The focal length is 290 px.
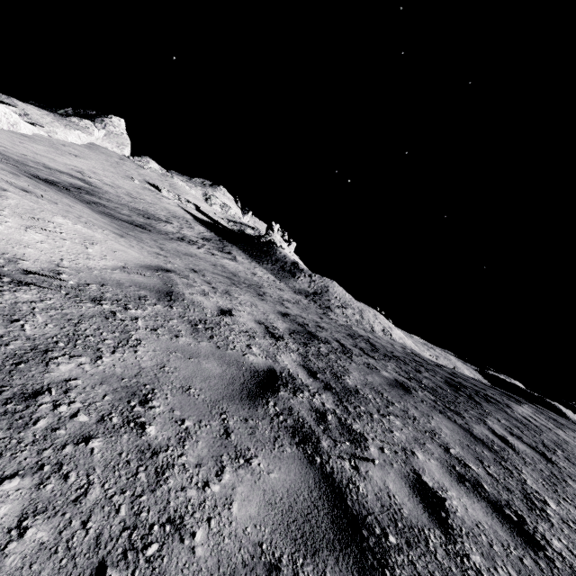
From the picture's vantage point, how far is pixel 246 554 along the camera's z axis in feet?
4.90

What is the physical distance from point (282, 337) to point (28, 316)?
4169 mm

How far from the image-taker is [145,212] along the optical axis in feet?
78.2

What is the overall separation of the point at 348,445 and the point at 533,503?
257 centimetres

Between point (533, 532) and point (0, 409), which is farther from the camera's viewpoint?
point (533, 532)

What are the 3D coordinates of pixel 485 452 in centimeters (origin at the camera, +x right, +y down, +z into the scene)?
(304, 253, 443)

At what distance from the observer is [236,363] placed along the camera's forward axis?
3555 mm

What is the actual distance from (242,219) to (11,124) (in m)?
35.3

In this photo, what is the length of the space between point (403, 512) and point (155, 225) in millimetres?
21922

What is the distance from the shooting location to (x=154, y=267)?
6.16 metres

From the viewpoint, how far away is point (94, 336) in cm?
276

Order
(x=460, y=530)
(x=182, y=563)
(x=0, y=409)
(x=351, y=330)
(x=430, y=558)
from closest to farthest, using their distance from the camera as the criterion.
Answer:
(x=182, y=563)
(x=0, y=409)
(x=430, y=558)
(x=460, y=530)
(x=351, y=330)

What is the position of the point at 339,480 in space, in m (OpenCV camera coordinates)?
(0.42, 1.57, 2.36)

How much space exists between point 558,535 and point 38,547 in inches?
178

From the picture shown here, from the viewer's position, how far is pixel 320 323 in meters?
11.4

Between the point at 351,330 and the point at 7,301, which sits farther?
the point at 351,330

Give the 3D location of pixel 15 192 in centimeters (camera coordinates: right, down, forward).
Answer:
(-482, -170, 510)

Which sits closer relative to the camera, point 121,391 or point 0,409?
point 0,409

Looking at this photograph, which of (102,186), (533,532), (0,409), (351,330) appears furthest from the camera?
(102,186)

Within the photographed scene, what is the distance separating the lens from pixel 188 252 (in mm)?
14656

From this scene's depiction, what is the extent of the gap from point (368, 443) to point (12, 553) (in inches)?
115

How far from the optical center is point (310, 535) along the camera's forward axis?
5.79ft

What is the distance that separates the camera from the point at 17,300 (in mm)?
2768
